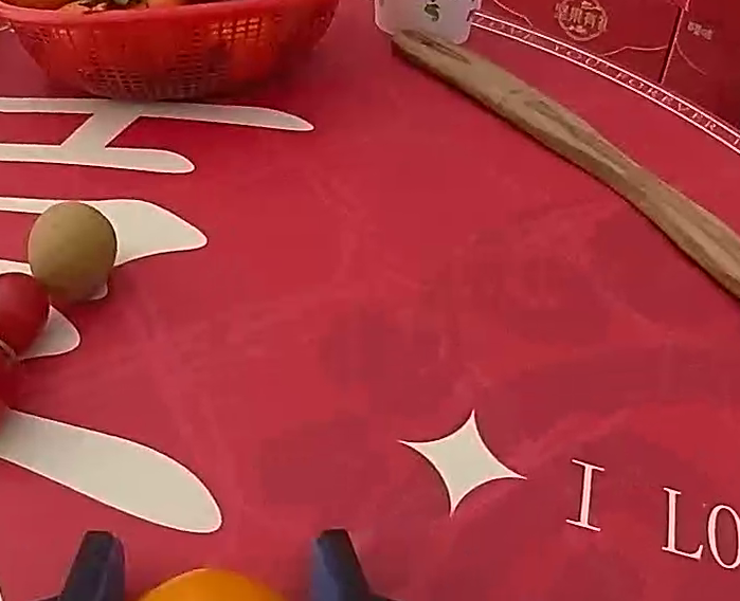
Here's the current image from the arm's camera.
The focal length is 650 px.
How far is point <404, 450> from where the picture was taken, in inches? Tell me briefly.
Somewhere near 5.9 inches.
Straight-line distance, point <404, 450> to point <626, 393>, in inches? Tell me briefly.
Estimated: 2.7 inches.
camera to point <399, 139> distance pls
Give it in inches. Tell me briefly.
It's roughly 9.8 inches from the lens.
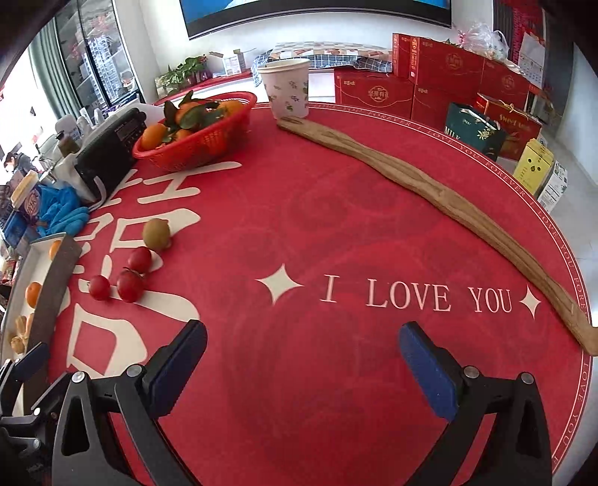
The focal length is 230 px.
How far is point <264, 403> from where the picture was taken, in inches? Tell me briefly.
Somewhere near 4.1 inches.
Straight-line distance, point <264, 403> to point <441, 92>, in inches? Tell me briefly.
Estimated: 55.1 inches.
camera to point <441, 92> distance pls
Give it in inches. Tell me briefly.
It's roughly 32.0 inches from the lens.
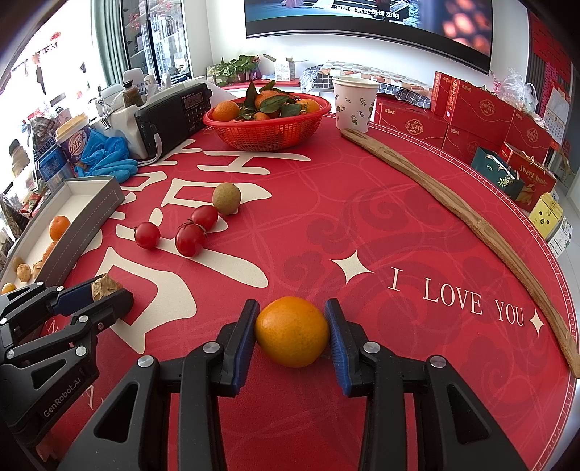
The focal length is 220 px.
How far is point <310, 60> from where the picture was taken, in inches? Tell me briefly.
Somewhere near 49.8 inches.
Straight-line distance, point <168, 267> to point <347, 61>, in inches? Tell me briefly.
Estimated: 72.6 inches.
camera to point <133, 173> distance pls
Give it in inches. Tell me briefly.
It's roughly 10.0 inches from the lens.
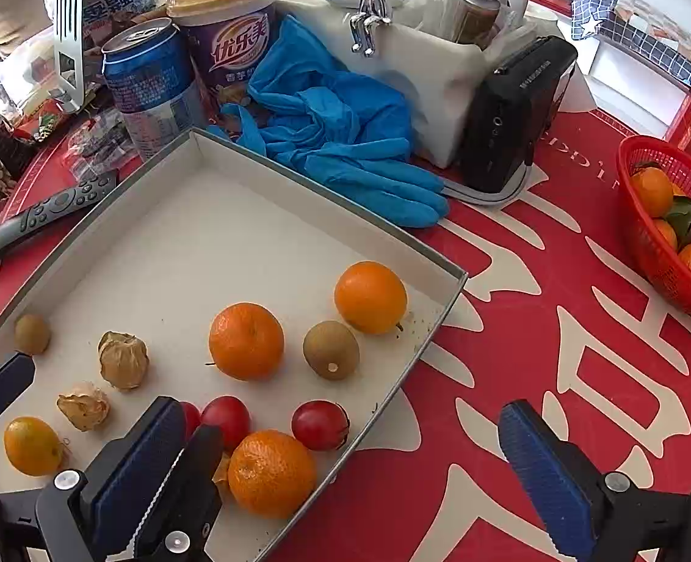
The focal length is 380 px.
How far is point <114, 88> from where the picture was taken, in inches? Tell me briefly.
Somewhere near 7.8 inches.
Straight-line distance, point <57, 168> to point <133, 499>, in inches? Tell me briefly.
Estimated: 14.7 inches.
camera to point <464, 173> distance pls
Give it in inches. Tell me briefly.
It's roughly 9.6 inches from the lens.
